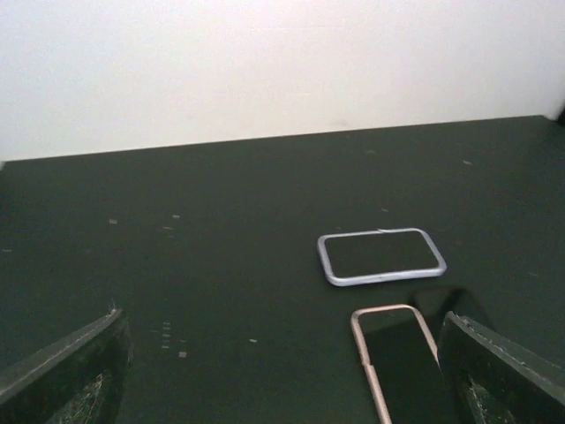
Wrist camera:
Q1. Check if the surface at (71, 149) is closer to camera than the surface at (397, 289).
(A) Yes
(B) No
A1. B

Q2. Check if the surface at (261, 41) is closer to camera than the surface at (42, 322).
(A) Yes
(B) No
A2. B

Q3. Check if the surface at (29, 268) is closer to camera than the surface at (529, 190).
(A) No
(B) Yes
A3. B

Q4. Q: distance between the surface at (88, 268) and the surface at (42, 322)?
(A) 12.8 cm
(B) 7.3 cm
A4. B

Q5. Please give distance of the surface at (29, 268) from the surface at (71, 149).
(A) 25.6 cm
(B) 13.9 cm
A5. A

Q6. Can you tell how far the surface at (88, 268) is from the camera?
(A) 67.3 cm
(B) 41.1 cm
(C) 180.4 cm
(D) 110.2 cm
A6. B

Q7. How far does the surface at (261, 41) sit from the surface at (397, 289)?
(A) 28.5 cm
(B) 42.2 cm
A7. B

